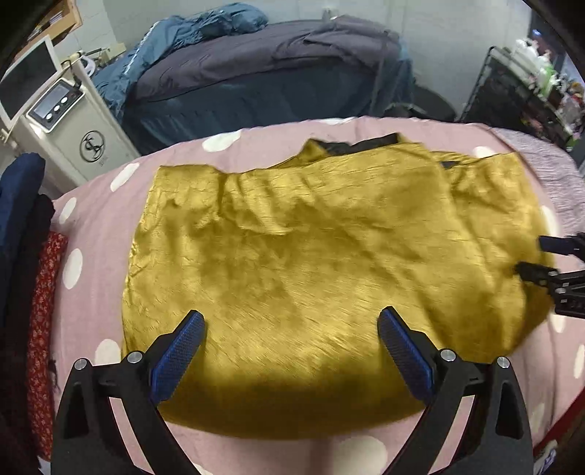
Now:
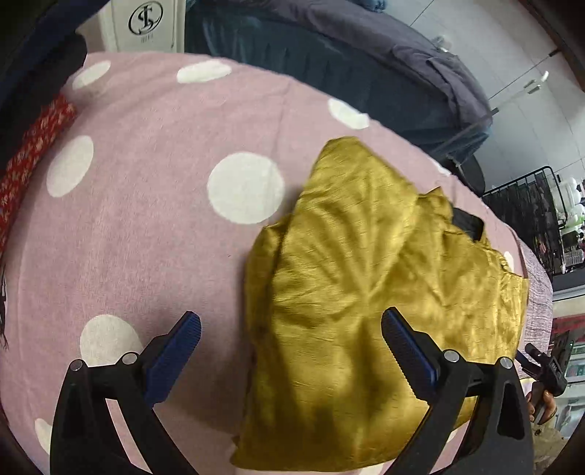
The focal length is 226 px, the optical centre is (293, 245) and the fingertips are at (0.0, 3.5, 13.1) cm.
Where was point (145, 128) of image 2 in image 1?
[102, 227]
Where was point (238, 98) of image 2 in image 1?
[144, 182]
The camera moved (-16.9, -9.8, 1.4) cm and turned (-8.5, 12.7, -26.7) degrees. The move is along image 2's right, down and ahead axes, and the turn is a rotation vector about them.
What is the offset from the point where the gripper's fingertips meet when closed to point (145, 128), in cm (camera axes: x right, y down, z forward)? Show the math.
Same point in image 1: (102, 227)
Lens distortion: too large to triangulate
Depth by eye ≈ 18.2 cm
Right of the camera ≈ -16.1 cm
Down from the camera ≈ -12.8 cm
Offset = (right, down, depth) - fingertips = (-16.1, -12.8, 18.2) - (0.0, 3.5, 13.1) = (-16.1, -16.3, 5.1) cm
Would the fingertips close on that exact spot? no
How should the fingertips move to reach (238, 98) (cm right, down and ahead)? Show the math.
Same point in image 1: (144, 182)
Lens distortion: too large to triangulate
Depth by eye ≈ 22.5 cm
Right of the camera ≈ -6.7 cm
Down from the camera ≈ -17.8 cm
Offset = (right, down, depth) - fingertips = (-6.7, -17.8, 22.5) - (0.0, 3.5, 13.1) = (-6.7, -21.3, 9.4) cm
Would the fingertips close on that exact spot? no
